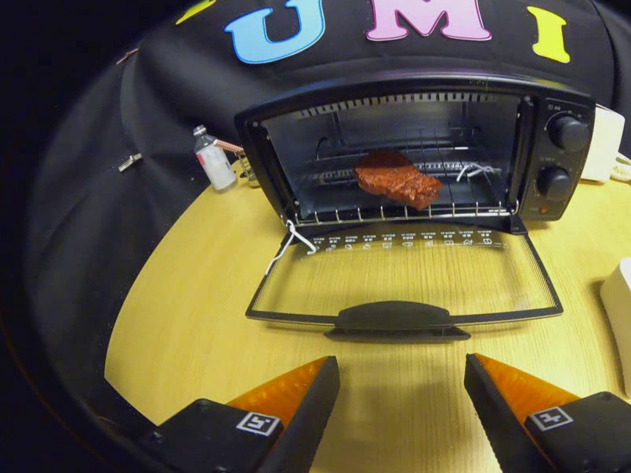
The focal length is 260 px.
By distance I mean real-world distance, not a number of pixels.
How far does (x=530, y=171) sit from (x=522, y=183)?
1.9cm

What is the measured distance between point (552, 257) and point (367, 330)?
21.8 centimetres

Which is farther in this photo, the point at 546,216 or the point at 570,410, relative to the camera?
the point at 546,216

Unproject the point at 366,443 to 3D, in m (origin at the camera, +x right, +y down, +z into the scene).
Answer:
(0.021, 0.178, 0.130)

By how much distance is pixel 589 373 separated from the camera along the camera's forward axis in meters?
0.082

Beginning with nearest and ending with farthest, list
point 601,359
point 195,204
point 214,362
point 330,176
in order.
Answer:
point 601,359 < point 214,362 < point 330,176 < point 195,204

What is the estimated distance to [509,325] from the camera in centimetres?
15.8

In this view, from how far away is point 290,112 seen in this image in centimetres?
19.2

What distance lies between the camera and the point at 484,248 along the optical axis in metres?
0.225

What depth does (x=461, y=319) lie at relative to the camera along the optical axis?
0.145 meters

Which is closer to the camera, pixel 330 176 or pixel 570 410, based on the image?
pixel 570 410

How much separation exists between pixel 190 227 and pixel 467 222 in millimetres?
511

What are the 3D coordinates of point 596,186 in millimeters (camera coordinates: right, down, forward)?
(451, -120, 225)

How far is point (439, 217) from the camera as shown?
0.240m

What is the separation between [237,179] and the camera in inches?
22.33

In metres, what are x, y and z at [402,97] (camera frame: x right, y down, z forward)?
(0.053, -0.120, 0.157)

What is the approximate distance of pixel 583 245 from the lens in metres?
0.173

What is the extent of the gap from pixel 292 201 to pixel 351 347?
0.183 meters

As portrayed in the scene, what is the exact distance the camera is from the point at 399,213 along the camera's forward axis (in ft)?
0.827

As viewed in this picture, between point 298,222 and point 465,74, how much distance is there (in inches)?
9.27

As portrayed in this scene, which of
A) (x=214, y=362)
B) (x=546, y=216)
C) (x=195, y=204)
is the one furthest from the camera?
(x=195, y=204)

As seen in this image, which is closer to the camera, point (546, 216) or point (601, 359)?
point (601, 359)

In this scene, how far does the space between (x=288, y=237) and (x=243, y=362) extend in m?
0.163
